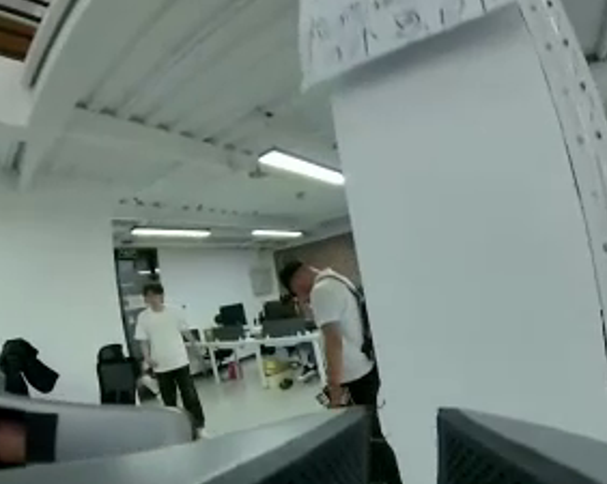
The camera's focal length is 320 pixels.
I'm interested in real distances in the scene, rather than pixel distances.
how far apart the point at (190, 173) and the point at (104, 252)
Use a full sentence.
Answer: In the real scene, the point at (190, 173) and the point at (104, 252) are separated by 129.2 centimeters, point to point.
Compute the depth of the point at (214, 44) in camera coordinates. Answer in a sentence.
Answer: The distance between the camera and the point at (214, 44) comes out to 192.8 centimeters.
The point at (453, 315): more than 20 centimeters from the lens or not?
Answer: Yes.
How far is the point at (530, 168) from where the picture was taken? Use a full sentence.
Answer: The camera sees the point at (530, 168) at a depth of 22.2 centimeters.
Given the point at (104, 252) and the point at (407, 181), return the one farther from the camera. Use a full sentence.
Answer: Between the point at (407, 181) and the point at (104, 252), the one that lies farther from the camera is the point at (104, 252).
